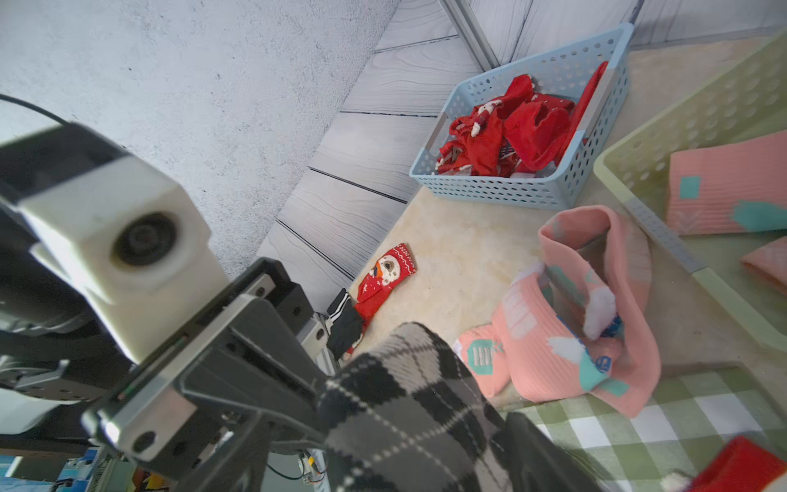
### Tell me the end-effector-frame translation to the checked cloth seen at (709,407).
25.1 centimeters right / 10.3 centimeters down / 8.5 centimeters forward

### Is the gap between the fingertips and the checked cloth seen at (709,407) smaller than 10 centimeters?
no

